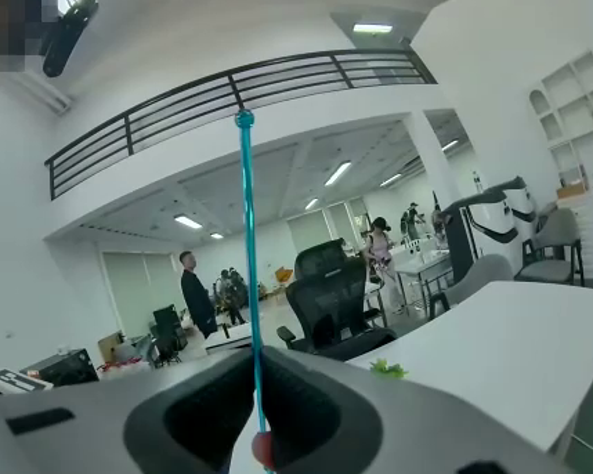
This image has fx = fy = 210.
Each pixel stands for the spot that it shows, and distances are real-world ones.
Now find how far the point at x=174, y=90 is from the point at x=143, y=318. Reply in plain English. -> Straight-line distance, the point at x=143, y=318 to the point at x=174, y=90: 4.25 meters.
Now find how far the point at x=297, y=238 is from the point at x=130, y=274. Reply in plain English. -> Straight-line distance, the point at x=130, y=274 to the point at x=297, y=238: 4.38 meters.
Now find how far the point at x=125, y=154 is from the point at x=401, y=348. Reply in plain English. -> Straight-line distance, the point at x=401, y=348 to the point at x=125, y=154: 3.22 meters.
